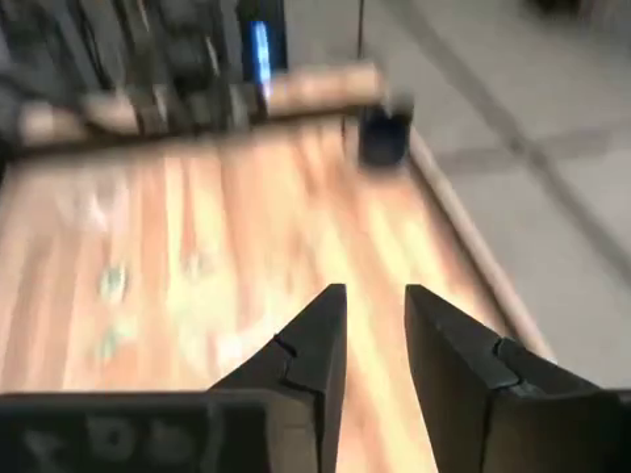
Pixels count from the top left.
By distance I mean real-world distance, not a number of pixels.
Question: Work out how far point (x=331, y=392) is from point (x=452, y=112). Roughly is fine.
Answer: around 8 ft

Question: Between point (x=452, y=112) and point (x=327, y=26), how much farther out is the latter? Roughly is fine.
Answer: around 2 ft

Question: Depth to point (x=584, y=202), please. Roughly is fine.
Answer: around 6 ft

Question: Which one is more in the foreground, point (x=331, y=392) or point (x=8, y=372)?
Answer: point (x=331, y=392)

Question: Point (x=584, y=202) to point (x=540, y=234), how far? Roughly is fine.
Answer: around 1 ft

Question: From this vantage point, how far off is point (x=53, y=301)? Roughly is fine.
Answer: around 2 ft

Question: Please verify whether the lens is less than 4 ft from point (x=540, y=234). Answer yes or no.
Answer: no

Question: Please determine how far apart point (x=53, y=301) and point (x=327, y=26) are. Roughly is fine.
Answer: around 9 ft

